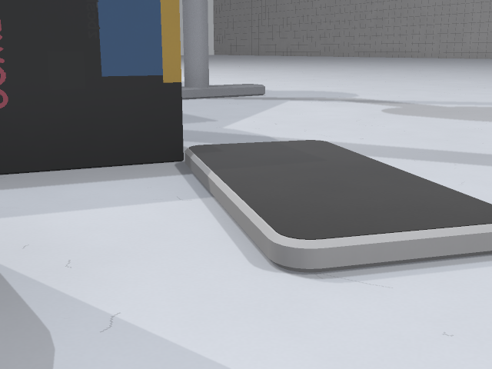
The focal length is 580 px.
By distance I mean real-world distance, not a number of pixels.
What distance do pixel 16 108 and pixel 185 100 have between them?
36.8 cm

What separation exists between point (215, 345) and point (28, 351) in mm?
33

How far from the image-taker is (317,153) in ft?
0.818

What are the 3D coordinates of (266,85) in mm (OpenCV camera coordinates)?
(29, -143, 842)

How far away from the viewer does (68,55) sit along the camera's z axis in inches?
9.71

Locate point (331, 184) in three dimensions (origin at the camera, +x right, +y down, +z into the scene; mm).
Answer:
(28, 0, 191)

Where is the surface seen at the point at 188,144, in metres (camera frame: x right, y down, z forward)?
(-0.032, -0.023, 0.326)

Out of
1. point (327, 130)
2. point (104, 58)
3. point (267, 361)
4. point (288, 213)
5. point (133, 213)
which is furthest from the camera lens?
point (327, 130)

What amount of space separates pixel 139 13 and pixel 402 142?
0.534 ft

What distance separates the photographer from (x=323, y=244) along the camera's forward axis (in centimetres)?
13.6

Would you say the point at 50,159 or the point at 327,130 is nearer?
the point at 50,159

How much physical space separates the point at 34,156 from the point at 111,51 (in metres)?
0.056

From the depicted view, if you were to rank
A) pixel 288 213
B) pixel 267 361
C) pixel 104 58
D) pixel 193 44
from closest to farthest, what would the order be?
pixel 267 361
pixel 288 213
pixel 104 58
pixel 193 44

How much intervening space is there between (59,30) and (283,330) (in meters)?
0.183

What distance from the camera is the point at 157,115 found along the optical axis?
10.48 inches

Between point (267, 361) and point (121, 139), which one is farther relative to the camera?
point (121, 139)

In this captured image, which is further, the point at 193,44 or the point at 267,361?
the point at 193,44

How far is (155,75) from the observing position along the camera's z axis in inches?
10.31

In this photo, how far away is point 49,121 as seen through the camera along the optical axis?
24.9cm

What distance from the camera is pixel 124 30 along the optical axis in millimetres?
253

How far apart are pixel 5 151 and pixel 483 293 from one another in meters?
0.197

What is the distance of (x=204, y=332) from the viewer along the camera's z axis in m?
0.109

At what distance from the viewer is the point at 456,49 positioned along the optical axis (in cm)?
303.4
